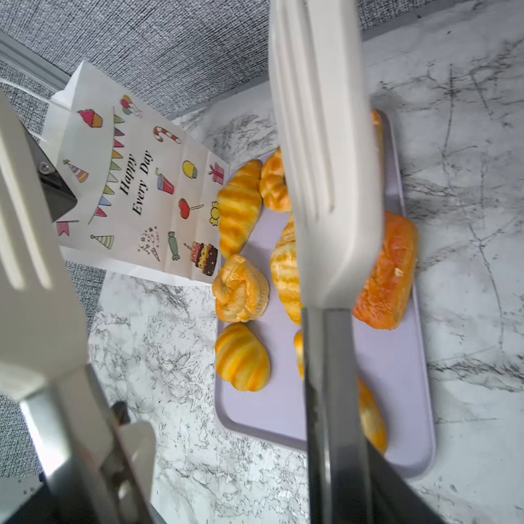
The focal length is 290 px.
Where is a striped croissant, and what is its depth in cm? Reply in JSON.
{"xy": [238, 197], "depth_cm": 44.1}
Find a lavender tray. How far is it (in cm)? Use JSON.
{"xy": [264, 413], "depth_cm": 38.0}
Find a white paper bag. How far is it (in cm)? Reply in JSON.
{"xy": [142, 177], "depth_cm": 40.0}
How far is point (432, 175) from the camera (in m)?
0.313
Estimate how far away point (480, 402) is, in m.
0.249
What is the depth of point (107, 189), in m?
0.360
